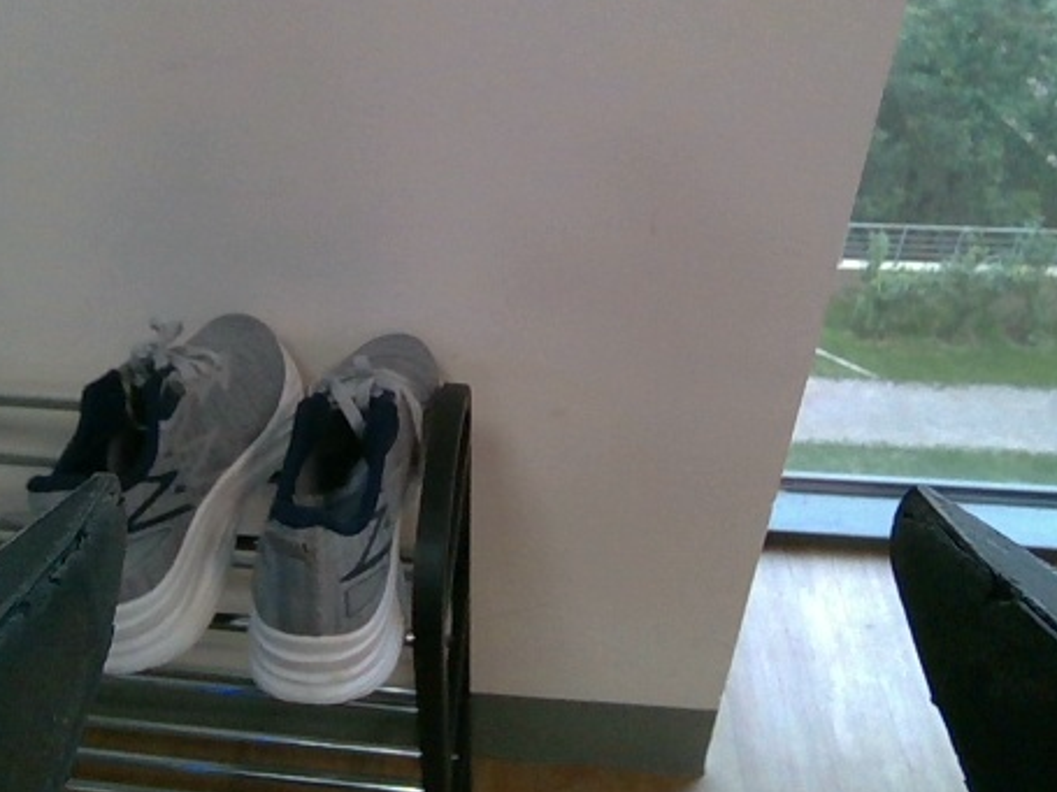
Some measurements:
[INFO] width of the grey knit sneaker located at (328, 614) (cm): 6.7
